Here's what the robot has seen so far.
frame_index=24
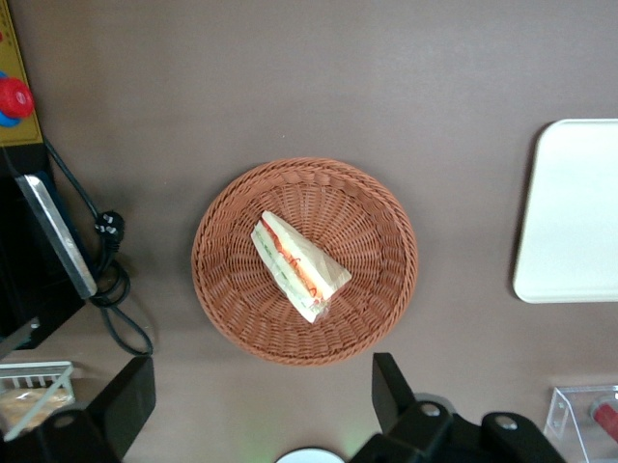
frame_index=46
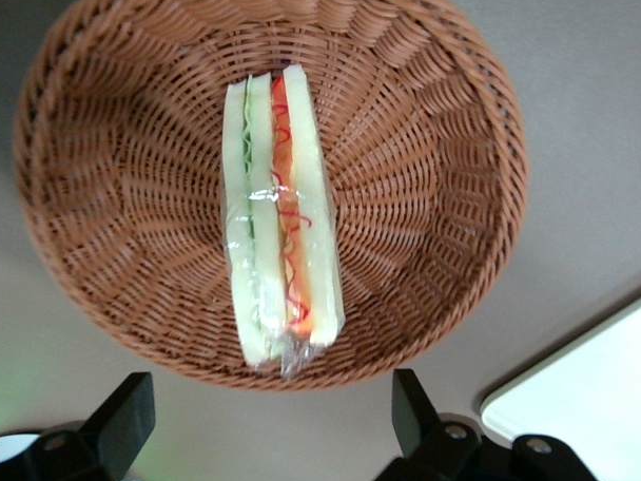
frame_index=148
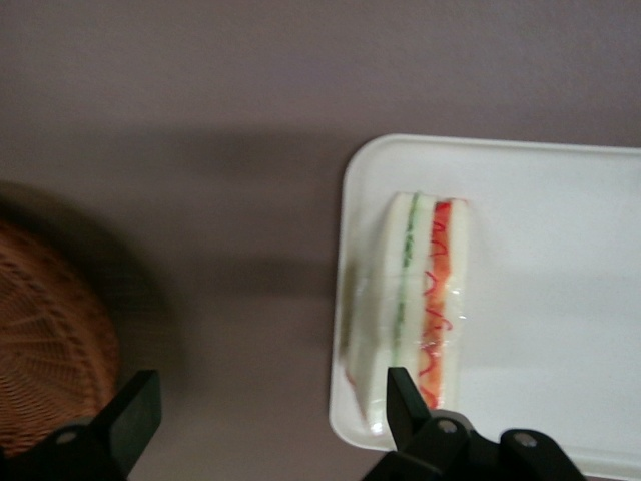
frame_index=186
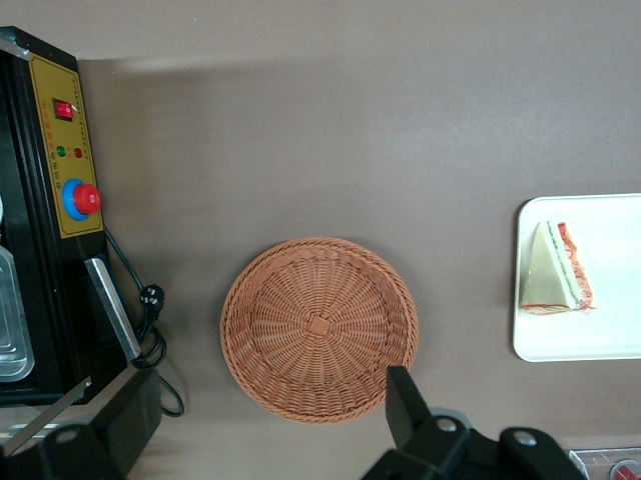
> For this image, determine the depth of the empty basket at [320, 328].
61.4 centimetres
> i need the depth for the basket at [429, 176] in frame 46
27.4 centimetres
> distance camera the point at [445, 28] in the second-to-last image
22.8 centimetres
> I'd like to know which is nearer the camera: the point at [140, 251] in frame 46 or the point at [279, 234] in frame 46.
the point at [279, 234] in frame 46
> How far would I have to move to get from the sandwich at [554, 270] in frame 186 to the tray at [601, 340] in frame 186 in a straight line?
19.1 centimetres
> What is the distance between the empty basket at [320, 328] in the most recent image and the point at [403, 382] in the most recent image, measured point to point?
49.2 centimetres
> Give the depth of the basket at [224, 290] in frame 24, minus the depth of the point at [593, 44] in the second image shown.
27.4 centimetres
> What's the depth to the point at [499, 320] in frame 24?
58.2 centimetres
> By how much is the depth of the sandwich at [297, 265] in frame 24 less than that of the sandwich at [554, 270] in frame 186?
9.8 centimetres
